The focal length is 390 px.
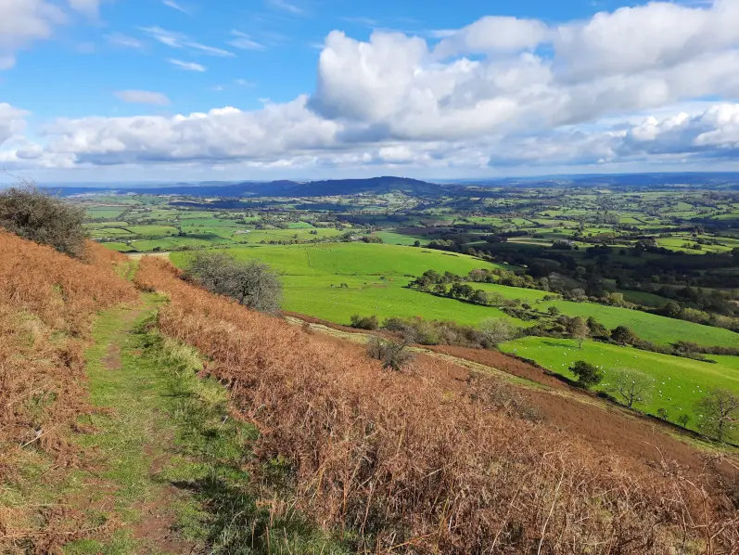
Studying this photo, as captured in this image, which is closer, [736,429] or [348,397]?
[348,397]

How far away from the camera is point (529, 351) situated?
62719 millimetres

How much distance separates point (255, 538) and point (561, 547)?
4.20 meters

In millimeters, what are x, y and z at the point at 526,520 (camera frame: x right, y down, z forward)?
(2306, 3568, 5812)

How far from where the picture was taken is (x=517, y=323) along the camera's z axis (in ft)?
262

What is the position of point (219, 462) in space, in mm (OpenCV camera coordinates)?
(-2889, 3558, 7598)

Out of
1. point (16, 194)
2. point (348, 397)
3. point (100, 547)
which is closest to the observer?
point (100, 547)

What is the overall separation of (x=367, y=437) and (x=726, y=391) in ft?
185

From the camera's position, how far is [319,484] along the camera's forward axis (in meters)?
5.86

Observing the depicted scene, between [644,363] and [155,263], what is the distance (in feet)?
215

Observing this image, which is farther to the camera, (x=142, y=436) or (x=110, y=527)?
(x=142, y=436)

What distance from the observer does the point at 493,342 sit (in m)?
65.4

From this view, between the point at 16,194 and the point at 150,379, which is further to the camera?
the point at 16,194

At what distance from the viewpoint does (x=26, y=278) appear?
46.8 feet

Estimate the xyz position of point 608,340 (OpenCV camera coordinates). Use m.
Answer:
(45.99, 12.03, 75.94)

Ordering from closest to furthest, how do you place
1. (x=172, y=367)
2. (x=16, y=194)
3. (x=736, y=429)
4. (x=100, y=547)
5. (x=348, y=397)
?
(x=100, y=547) < (x=348, y=397) < (x=172, y=367) < (x=16, y=194) < (x=736, y=429)

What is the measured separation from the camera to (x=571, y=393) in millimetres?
41438

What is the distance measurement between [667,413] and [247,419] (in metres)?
52.3

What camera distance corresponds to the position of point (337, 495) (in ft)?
20.7

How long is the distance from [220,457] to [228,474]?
2.05ft

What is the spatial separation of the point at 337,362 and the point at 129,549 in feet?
27.7

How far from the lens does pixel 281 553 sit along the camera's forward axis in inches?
201

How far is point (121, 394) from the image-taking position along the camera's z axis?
977 centimetres
